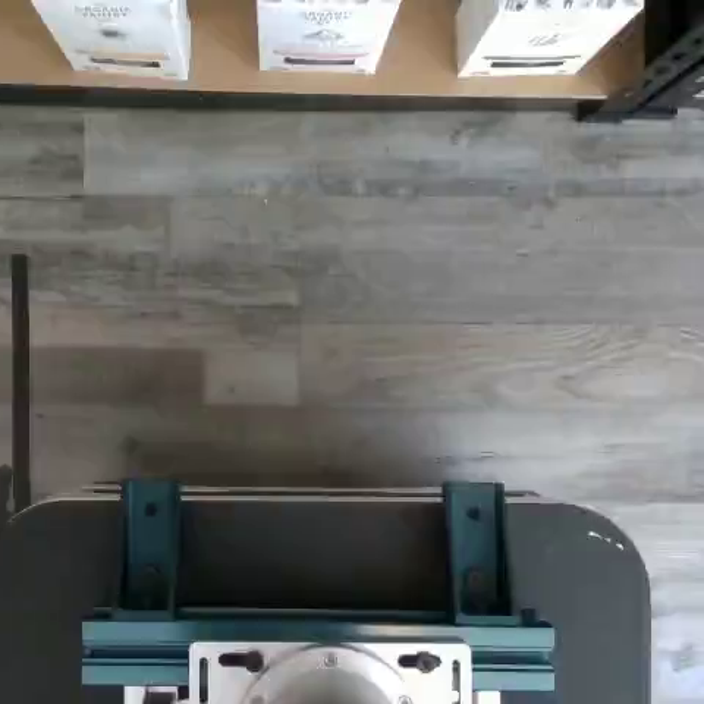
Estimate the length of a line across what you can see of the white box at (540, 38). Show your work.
Physical span ~ 14.2 cm
Endpoints: (458, 38), (610, 38)
Apparent span = 610 - 458 = 152 px
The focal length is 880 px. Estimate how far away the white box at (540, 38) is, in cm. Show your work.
Depth = focal length * physical span / apparent span = 880 * 14.2 / 152 = 82.2 cm
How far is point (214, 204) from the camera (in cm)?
99.3
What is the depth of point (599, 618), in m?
0.653
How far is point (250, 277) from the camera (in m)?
0.990
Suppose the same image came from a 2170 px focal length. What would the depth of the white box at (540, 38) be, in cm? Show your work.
Depth = focal length * physical span / apparent span = 2170 * 14.2 / 152 = 202.7 cm
